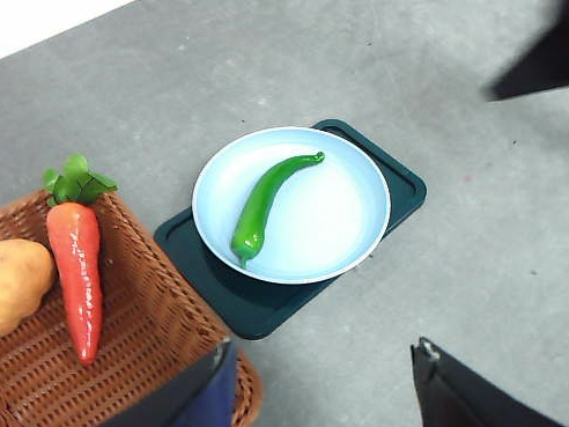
**Question:** What is the lateral distance, with direction, from the gripper tips to the wicker basket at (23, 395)? Answer in millimetres. Use signs: + is left.
**Answer:** 245

**Question:** What is the lateral distance, with direction, from the gripper tips to the dark tray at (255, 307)? Answer in millimetres. Use signs: + is left.
**Answer:** 67

**Question:** What is the lateral distance, with direction, from the gripper tips to the carrot at (72, 226)? Answer in millimetres. Count left as positive.
**Answer:** 218

**Question:** What is the lateral distance, with direction, from the gripper tips to the pepper at (246, 243)? Answer in millimetres. Positive means left.
**Answer:** 76

**Question:** What forward advance puts the fingertips level with the pepper at (246, 243)? Answer in millimetres.
**Answer:** 354

